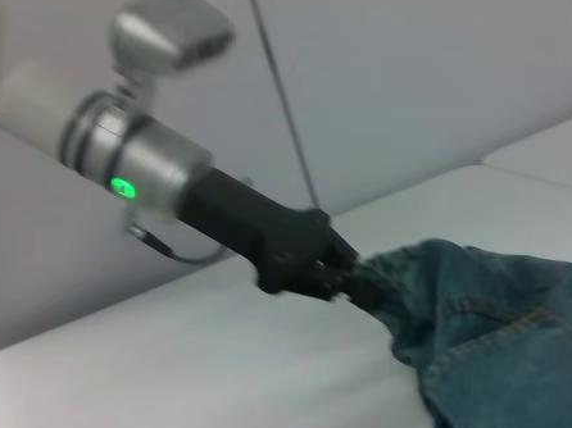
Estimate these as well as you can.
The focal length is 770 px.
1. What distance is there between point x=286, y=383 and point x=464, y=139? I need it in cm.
Straight line: 46 cm.
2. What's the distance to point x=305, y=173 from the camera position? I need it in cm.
The camera is 85 cm from point x=305, y=173.
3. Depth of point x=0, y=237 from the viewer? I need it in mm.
It's 796 mm away.
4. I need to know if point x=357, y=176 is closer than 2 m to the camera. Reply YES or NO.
YES
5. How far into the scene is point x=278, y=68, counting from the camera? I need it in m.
Approximately 0.81 m.
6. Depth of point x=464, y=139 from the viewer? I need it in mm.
It's roughly 900 mm from the lens.
